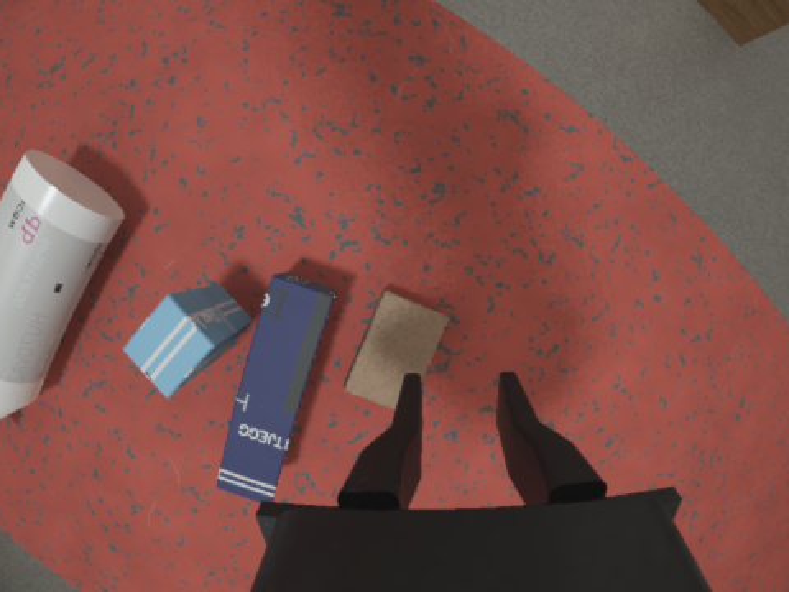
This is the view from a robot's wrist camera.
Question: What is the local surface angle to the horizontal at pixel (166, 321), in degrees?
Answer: 0

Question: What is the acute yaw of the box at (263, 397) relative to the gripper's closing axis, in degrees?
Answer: 69

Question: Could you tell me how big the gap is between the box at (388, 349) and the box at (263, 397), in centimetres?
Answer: 2.0

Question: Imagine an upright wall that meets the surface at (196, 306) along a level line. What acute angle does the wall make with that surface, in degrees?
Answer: 0

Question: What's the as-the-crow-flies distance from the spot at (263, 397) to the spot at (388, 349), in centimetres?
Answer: 7.1

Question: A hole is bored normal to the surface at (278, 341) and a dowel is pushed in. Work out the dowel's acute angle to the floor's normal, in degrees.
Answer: 0

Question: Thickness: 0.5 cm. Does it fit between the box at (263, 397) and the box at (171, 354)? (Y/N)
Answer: Y.

